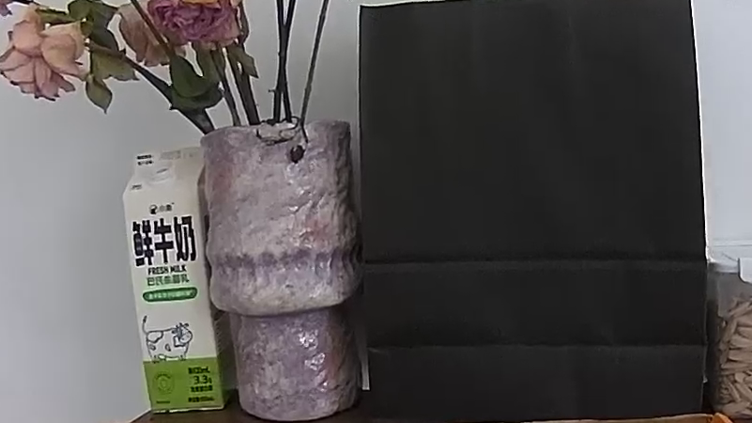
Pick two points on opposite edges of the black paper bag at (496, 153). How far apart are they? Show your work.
True span ≈ 24.7 cm
Edges: (363, 157), (700, 149)
Apparent span = √((700 - 363)² + (157 - 149)²) = 337 px
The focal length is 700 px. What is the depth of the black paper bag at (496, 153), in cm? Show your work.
Distance = focal length × true span / apparent span = 700 × 24.7 / 337 = 51.3 cm
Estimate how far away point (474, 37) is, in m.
0.495
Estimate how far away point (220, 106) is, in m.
0.558
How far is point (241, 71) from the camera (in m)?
0.497
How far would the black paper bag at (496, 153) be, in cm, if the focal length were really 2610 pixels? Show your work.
Distance = focal length × true span / apparent span = 2610 × 24.7 / 337 = 191.3 cm
